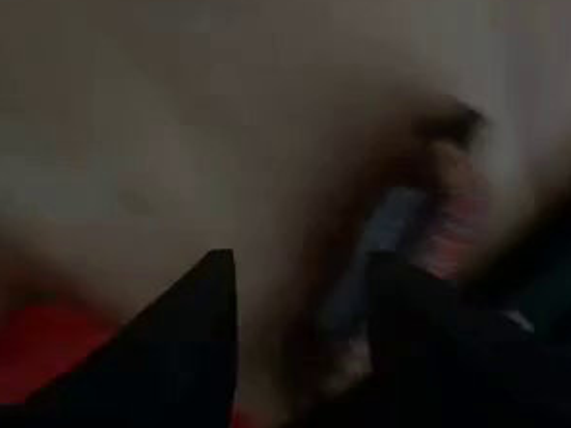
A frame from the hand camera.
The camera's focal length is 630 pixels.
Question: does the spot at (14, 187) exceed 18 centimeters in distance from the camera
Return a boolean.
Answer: False

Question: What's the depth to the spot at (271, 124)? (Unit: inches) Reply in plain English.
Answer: The spot at (271, 124) is at a depth of 5.9 inches.

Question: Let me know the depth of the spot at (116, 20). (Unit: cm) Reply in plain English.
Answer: The camera is separated from the spot at (116, 20) by 12.1 centimeters.

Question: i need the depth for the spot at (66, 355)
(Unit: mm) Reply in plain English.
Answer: The spot at (66, 355) is at a depth of 135 millimeters.

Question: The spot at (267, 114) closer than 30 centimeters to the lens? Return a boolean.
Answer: True

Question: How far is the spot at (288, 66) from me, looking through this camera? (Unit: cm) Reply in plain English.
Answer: From where the picture was taken, the spot at (288, 66) is about 14.6 centimeters away.

